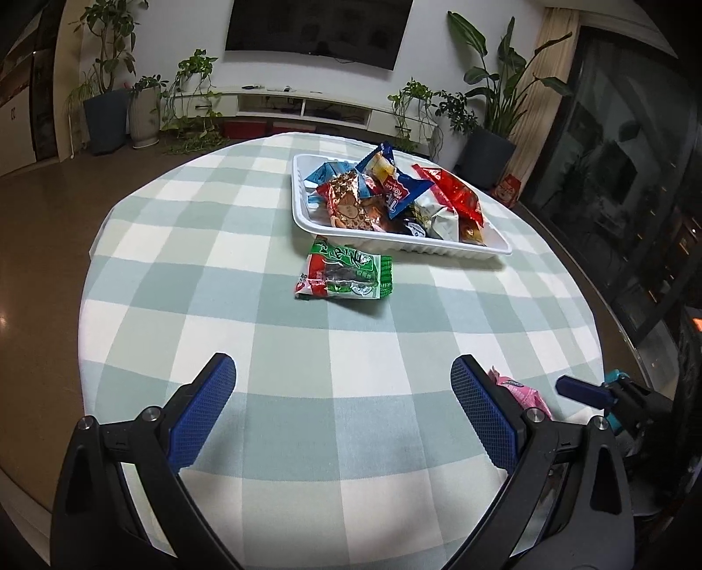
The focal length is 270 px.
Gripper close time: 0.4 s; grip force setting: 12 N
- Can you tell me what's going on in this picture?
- A gripper with blue pads reaches over a table with a checked cloth, where wrapped snacks sit in and around a tray in a room with potted plants.
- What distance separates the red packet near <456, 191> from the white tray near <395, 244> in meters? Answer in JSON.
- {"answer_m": 0.123}
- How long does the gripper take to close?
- 0.4 s
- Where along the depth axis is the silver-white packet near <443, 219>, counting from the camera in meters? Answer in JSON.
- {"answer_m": 0.272}
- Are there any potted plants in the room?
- Yes, there are several potted plants along the far wall.
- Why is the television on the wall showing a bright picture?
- It isn't; the screen is dark.
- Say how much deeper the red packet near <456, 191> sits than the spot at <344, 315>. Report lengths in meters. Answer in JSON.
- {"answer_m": 0.091}
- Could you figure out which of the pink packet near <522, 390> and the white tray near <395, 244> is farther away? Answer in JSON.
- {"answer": "white tray"}
